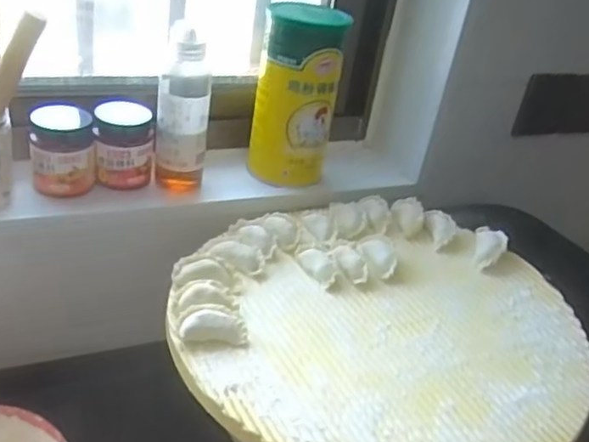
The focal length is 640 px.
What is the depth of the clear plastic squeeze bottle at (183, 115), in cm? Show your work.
Edges: (187, 21), (175, 191)
True size ≈ 19.5 cm
Size in the image = √((187 − 175)² + (191 − 21)²) = 170 px
Distance = focal length × true size ÷ size in the image = 640 × 19.5 ÷ 170 = 73.4 cm
